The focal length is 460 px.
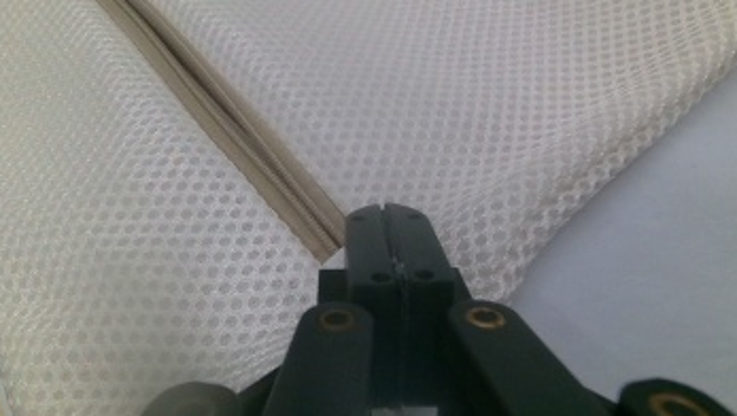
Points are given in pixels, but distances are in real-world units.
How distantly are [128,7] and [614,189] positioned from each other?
0.176 meters

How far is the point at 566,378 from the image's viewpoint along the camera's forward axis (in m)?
0.055

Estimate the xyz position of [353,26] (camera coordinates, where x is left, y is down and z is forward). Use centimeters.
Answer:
(0.6, -6.5, 16.6)

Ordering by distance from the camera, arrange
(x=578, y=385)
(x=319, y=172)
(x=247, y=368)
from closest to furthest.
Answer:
(x=578, y=385)
(x=247, y=368)
(x=319, y=172)

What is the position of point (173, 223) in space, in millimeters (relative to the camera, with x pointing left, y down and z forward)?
(43, 4, 99)

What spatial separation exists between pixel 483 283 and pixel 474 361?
36 mm

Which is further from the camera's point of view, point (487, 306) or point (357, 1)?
point (357, 1)

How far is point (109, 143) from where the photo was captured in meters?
0.119

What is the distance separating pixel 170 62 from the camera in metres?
0.157

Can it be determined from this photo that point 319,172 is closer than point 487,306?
No

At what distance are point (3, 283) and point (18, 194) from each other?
0.087 feet

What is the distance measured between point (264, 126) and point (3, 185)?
6.9 centimetres

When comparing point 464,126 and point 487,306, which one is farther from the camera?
point 464,126

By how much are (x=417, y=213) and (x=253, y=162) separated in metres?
0.047

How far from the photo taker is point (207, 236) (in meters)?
0.098

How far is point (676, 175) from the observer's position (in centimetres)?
13.3

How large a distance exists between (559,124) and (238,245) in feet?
0.284

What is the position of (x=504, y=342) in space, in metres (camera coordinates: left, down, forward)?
(-0.018, 0.018, 0.063)

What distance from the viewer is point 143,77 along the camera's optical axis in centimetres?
14.4

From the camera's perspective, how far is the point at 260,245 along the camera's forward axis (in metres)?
0.097

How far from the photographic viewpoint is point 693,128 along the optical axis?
0.128 metres

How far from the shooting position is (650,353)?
0.108 metres

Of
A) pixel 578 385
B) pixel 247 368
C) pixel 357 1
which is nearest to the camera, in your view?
pixel 578 385
